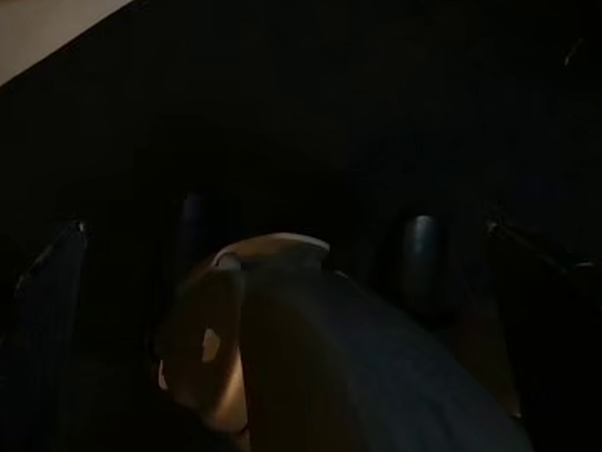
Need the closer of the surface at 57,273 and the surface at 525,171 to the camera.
surface at 57,273
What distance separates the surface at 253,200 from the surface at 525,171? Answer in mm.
292
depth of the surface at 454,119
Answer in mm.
702
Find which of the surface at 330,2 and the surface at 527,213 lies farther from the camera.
surface at 527,213
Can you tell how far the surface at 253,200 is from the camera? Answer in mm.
668
